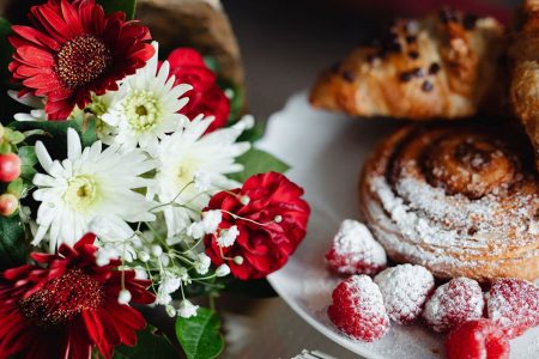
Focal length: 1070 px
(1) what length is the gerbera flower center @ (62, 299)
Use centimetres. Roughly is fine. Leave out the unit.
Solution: 3
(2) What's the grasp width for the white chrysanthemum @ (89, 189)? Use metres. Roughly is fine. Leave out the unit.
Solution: 0.05
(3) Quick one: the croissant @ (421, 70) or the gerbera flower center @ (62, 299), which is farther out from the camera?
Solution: croissant
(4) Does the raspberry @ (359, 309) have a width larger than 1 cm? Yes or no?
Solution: Yes.
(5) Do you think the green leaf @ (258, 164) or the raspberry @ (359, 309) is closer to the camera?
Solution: raspberry
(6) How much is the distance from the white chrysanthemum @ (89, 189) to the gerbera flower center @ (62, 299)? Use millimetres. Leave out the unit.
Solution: 41
